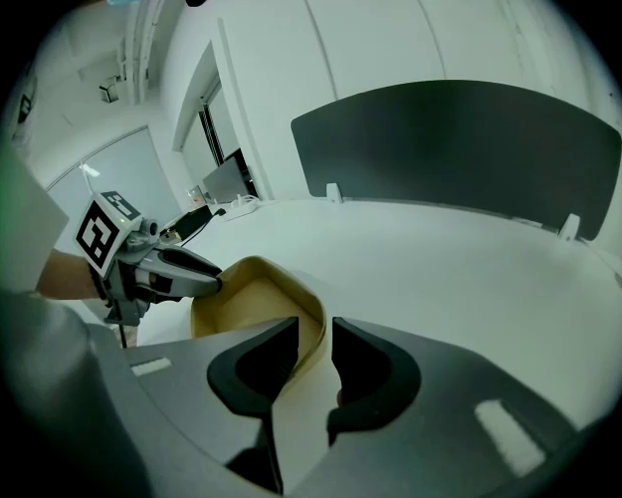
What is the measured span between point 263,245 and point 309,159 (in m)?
0.273

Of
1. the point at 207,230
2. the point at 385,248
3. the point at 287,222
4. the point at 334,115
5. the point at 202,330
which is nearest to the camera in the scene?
the point at 202,330

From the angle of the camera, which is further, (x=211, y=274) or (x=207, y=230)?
(x=207, y=230)

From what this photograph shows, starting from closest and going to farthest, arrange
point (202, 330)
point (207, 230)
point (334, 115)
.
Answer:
1. point (202, 330)
2. point (334, 115)
3. point (207, 230)

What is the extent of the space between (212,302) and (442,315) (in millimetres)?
266

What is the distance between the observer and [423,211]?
273mm

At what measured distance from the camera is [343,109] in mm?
248

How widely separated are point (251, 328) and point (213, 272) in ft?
0.495

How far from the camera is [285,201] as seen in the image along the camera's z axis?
57.8 centimetres

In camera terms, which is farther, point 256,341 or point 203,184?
point 203,184

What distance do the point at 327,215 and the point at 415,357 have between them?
34.6cm

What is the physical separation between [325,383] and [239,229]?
0.471 m

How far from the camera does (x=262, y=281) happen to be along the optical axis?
0.196 meters

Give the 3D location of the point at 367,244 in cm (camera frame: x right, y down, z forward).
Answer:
(9.5, -0.7, 24.1)

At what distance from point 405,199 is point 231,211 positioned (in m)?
0.639

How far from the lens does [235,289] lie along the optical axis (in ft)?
0.622

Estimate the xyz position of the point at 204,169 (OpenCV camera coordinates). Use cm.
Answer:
(-130.4, -95.4, 147.5)

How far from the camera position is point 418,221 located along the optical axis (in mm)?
251

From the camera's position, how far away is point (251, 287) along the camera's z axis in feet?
0.638

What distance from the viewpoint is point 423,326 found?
0.389ft

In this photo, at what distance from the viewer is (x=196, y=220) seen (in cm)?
66.3

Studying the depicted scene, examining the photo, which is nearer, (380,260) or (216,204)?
(380,260)

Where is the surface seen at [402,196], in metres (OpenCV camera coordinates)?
(0.210, -0.119, 0.300)
